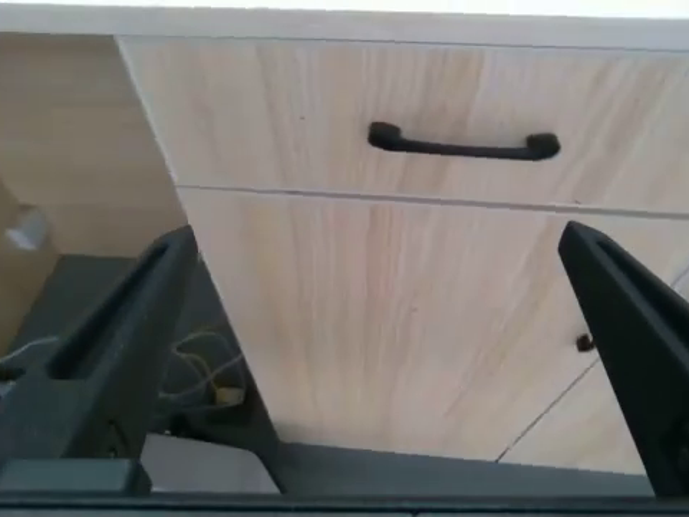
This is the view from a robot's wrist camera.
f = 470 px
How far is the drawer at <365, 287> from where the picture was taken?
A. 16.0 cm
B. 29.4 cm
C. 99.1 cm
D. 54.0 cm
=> D
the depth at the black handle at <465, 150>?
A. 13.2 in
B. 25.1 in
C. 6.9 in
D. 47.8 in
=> A
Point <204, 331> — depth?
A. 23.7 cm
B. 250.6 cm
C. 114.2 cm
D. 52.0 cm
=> C
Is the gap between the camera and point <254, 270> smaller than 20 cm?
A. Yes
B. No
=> B
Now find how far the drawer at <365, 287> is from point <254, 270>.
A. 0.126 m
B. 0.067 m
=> A
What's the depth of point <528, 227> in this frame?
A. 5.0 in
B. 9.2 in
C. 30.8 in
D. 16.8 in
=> D
